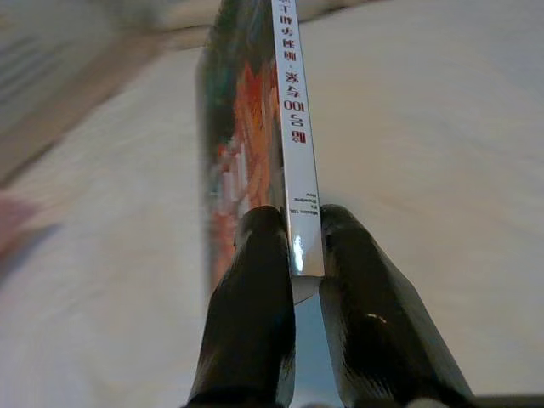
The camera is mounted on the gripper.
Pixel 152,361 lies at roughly 10.4 inches from the camera.
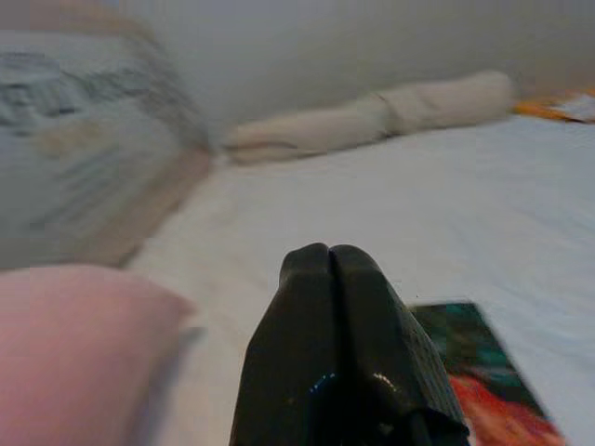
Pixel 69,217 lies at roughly 23.8 inches from the camera.
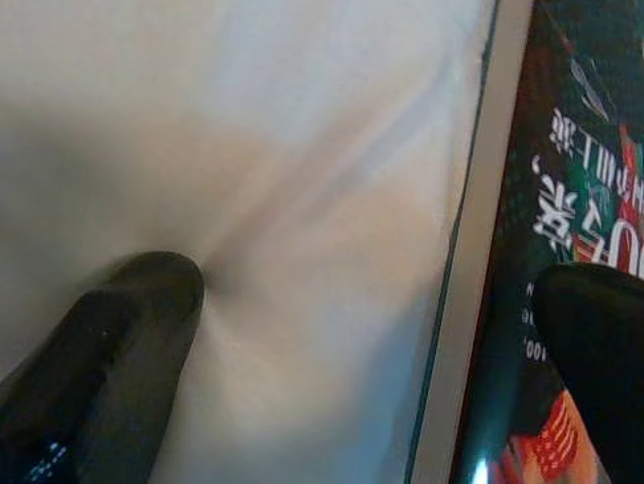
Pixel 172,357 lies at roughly 3.4 inches from the camera.
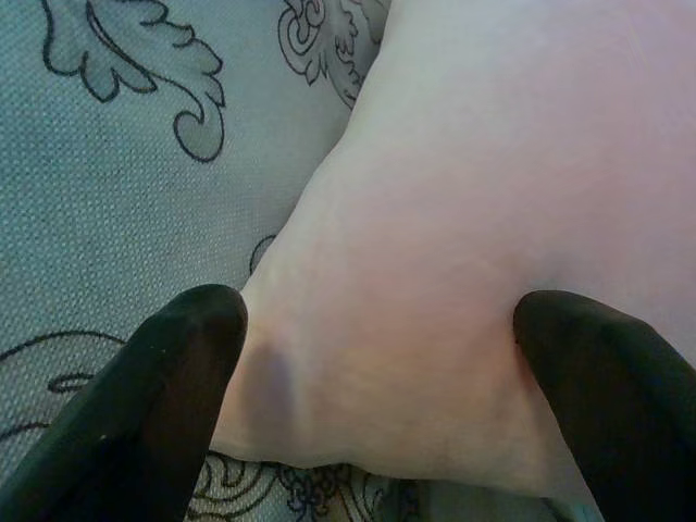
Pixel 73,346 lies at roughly 4.8 inches from the camera.
